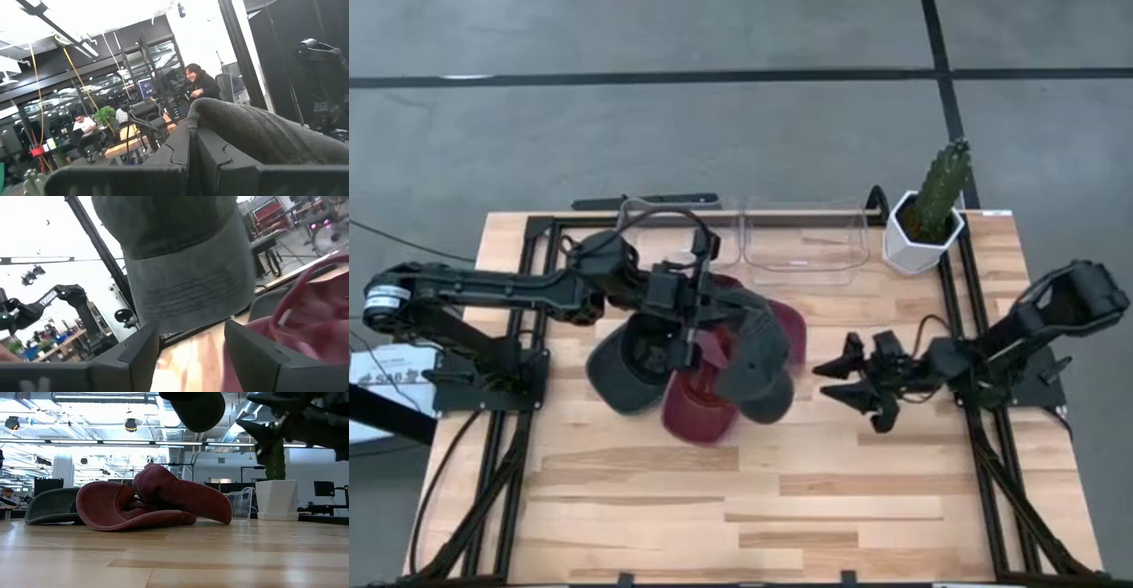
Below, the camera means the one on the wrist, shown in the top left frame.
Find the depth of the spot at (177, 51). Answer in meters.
4.46 meters.

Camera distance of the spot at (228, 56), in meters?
3.92 meters.

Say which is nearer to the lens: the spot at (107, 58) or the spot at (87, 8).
The spot at (87, 8).

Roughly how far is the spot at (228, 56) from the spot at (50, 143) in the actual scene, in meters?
4.22 meters.

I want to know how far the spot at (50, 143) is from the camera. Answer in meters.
3.61 meters.

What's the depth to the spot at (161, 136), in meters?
0.47 meters.

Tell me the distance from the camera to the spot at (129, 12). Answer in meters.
3.67 meters.

